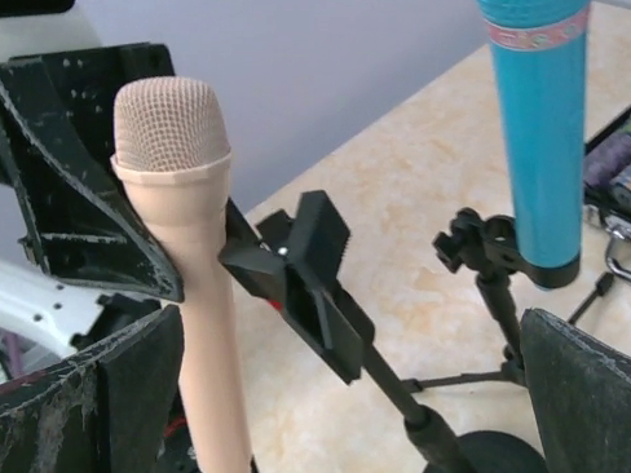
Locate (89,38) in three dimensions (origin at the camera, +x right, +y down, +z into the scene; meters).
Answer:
(-0.110, -0.097, 0.285)

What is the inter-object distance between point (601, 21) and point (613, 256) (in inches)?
16.99

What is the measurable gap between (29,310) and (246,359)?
0.739 feet

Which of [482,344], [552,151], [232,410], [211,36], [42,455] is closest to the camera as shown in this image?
[42,455]

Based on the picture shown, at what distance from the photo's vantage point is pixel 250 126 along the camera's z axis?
33.15 inches

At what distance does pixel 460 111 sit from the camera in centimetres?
75.7

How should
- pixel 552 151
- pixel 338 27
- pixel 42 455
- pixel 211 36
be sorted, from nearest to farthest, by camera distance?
pixel 42 455
pixel 552 151
pixel 211 36
pixel 338 27

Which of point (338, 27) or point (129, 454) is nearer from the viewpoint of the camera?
point (129, 454)

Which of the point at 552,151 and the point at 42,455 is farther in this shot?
the point at 552,151

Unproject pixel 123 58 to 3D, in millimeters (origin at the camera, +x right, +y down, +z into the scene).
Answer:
(-92, -86, 281)

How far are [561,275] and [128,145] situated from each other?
0.709 ft

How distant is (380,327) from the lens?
1.893ft

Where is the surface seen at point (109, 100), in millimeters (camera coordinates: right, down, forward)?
(-98, -66, 279)

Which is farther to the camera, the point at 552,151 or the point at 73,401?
the point at 552,151

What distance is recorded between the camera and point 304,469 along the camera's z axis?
0.510 metres

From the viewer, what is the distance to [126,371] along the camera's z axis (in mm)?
116

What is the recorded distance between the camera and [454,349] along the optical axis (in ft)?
1.684

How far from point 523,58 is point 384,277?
444 mm

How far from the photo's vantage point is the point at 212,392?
0.287 m

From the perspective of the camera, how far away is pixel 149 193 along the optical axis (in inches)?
9.02

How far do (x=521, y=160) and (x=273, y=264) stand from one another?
11.2cm

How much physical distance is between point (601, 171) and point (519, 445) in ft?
0.883

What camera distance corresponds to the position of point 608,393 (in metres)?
0.092
